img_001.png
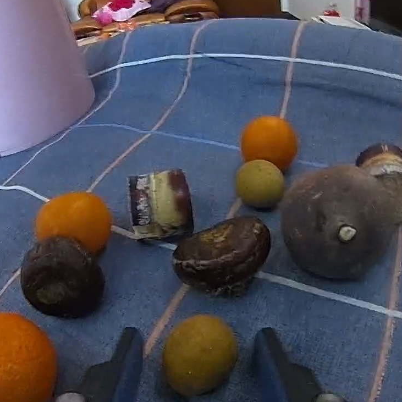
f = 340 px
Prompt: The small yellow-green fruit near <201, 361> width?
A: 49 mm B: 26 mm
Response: B

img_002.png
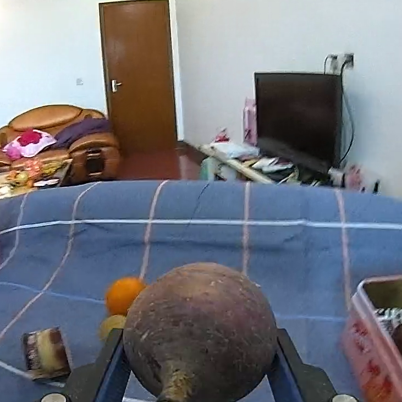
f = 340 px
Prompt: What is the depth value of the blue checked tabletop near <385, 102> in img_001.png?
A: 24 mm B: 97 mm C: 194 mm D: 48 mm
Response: C

